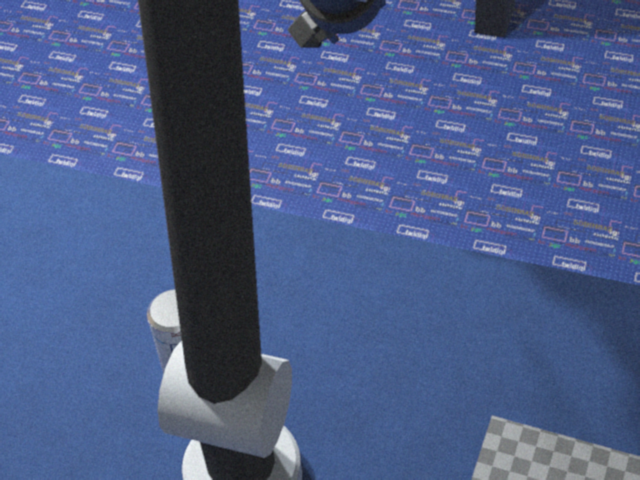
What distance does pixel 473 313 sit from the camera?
128.0cm

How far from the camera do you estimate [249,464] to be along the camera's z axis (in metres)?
1.083

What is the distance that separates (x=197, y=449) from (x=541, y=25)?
1.800 m

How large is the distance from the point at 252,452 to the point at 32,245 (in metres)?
0.491

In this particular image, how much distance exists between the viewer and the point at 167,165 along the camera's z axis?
850 millimetres

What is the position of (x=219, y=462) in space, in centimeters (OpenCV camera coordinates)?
(-9.3, 20.6, 107.8)

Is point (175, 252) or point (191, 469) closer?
point (175, 252)

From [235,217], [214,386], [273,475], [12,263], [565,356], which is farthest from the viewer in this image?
[12,263]

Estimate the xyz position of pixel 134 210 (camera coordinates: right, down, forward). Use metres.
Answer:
(-0.225, -0.036, 1.411)

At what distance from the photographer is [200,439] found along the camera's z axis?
1036 millimetres

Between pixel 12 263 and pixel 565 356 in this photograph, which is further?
pixel 12 263

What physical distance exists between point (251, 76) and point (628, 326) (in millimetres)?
1526

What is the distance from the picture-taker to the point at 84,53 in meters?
2.713

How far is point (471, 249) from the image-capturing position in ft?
7.414

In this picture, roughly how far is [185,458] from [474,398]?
0.304 metres

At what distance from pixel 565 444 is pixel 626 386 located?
9.9cm

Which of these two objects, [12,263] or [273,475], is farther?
[12,263]

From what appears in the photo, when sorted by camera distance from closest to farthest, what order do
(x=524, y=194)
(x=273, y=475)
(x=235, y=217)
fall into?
(x=235, y=217) < (x=273, y=475) < (x=524, y=194)

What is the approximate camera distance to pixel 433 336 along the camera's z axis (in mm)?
1263

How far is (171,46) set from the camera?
2.540 feet

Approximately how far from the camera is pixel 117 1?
2.834 metres

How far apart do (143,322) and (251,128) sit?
49.73 inches

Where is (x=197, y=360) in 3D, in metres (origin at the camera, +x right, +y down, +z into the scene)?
(-0.103, 0.101, 0.977)
